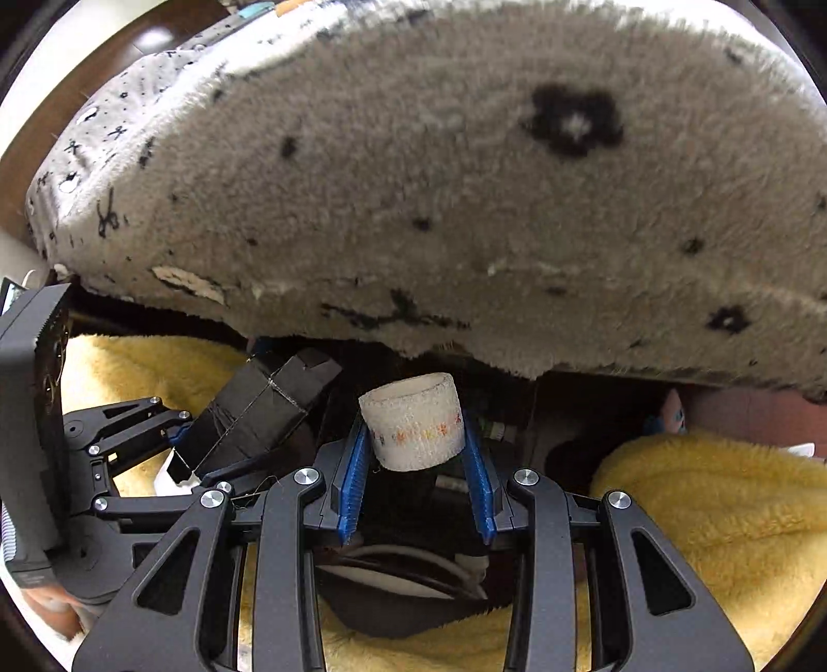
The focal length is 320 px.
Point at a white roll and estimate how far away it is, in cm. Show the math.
Location: (412, 416)
Endpoints: (371, 435), (460, 411)
Size in the image = √((460 - 371)² + (435 - 411)²) = 92 px
Actual size ≈ 3.0 cm
Distance = focal length · actual size / size in the image = 320 · 3.0 / 92 = 10.4 cm
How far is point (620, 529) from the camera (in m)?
0.05
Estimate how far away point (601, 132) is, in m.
0.07
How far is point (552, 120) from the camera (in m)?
0.07
